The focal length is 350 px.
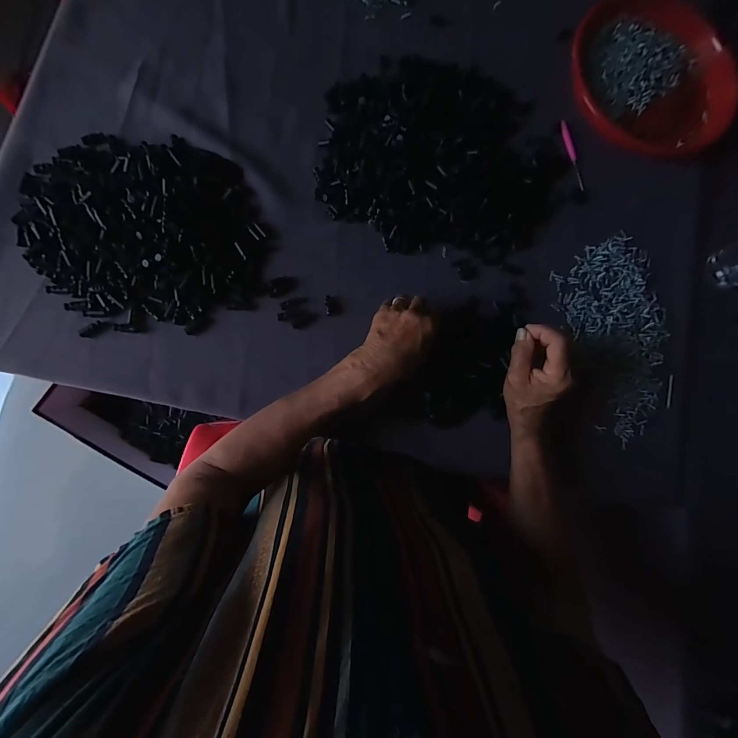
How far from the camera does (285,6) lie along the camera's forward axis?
47.0 cm

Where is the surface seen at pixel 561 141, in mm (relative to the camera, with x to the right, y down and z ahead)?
(272, -321, 494)

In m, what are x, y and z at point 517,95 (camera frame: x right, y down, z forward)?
(0.205, -0.378, 0.483)

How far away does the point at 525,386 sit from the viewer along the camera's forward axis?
0.374 m

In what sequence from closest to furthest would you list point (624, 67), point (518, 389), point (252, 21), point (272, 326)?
point (518, 389) < point (272, 326) < point (252, 21) < point (624, 67)

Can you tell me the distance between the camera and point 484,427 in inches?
16.92

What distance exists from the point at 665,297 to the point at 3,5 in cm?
226.3

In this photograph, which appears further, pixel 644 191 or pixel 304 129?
pixel 644 191

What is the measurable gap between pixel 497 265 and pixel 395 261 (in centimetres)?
13.6

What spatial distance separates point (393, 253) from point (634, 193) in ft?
1.186

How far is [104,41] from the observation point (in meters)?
0.440

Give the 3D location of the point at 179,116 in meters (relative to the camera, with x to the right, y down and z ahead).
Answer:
(-0.239, -0.318, 0.441)

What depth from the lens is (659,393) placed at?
471 millimetres

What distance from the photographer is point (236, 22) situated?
46.4cm

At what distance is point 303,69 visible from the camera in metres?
0.460

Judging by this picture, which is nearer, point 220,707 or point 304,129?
point 220,707

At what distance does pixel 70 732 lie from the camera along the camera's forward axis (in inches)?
5.37

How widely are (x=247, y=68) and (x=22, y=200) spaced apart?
0.314 meters

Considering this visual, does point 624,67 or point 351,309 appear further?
point 624,67

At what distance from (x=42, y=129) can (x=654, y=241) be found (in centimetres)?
81.3

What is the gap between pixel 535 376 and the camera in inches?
14.62

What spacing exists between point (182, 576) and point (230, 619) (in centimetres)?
4.7

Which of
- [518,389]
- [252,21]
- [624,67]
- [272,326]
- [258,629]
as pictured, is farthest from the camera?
[624,67]
